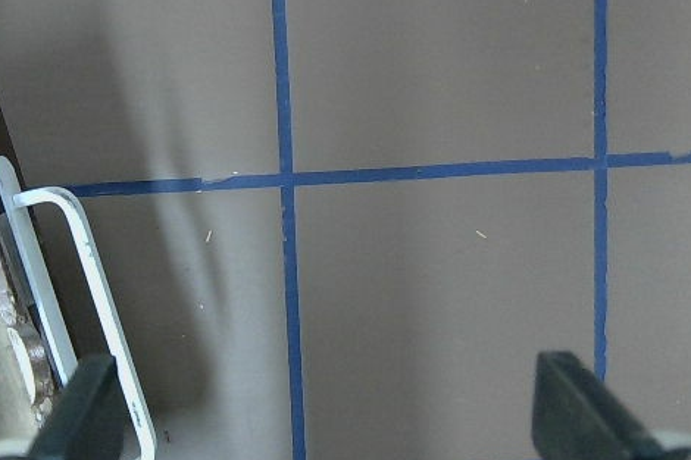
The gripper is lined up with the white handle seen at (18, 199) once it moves 5.7 in left and 0.1 in up.
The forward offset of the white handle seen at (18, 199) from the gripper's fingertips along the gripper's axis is 7.4 in.
